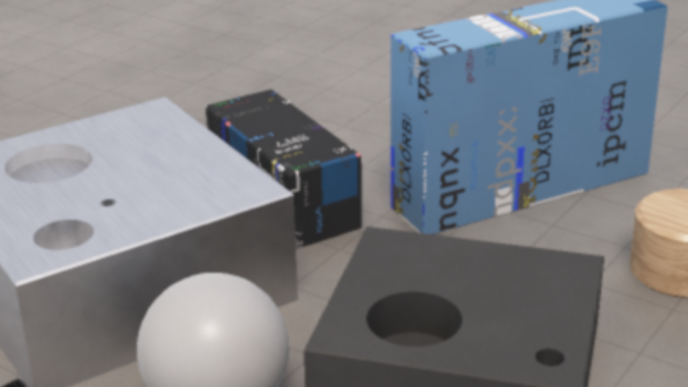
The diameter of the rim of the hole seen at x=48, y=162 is 1 in.
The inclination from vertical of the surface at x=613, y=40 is 0 degrees.
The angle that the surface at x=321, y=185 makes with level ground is 90 degrees.
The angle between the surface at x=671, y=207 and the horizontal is 0 degrees.
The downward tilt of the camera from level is 29 degrees.
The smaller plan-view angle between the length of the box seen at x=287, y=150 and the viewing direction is 30 degrees.
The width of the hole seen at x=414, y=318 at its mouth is 1 in.
